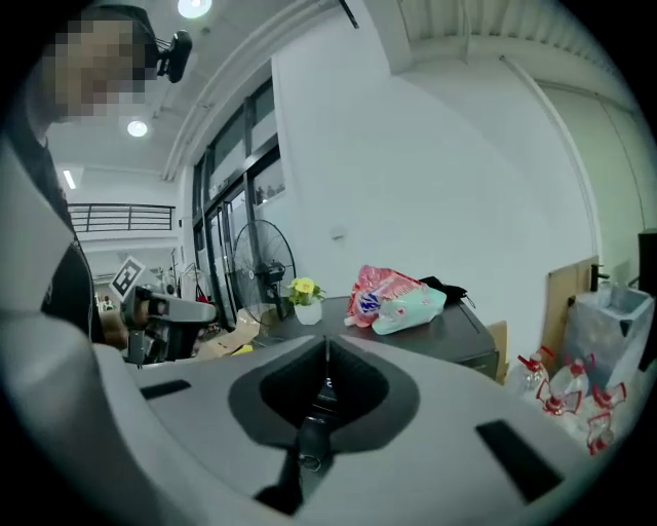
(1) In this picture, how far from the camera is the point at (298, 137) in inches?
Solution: 46.5 inches.
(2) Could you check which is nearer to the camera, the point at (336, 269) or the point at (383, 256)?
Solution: The point at (383, 256).
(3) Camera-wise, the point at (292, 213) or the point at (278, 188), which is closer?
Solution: The point at (292, 213).
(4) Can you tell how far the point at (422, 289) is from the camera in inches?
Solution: 12.8 inches.
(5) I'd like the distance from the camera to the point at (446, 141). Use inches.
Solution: 26.3 inches.
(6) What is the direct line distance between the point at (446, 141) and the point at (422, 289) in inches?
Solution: 39.6 inches.
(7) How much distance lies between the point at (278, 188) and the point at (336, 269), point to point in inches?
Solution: 52.4 inches.
